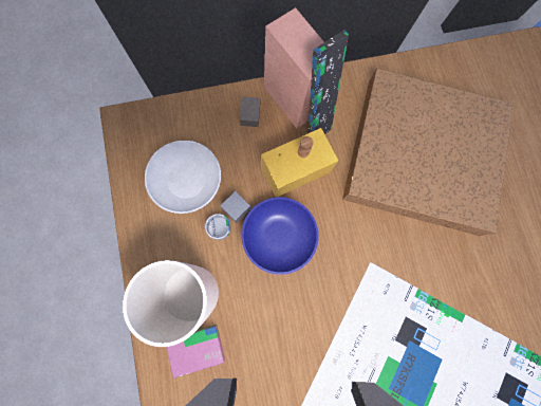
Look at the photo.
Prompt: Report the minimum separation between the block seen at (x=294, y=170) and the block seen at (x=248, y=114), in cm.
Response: approx. 5.8 centimeters

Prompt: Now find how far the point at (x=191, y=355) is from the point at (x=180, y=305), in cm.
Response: approx. 6.5 centimeters

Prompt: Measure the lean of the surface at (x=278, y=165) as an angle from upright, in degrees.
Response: approx. 90 degrees

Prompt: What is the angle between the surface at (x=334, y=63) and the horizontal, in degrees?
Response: approx. 80 degrees

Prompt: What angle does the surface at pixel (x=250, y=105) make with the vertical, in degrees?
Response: approx. 90 degrees

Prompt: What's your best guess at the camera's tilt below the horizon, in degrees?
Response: approx. 79 degrees

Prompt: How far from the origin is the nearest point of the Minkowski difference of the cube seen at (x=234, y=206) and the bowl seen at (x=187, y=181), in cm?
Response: approx. 1.4 centimeters

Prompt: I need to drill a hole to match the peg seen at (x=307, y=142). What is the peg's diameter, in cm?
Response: approx. 1.5 centimeters

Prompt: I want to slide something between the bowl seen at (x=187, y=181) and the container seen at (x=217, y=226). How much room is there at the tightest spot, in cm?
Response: approx. 1.6 centimeters

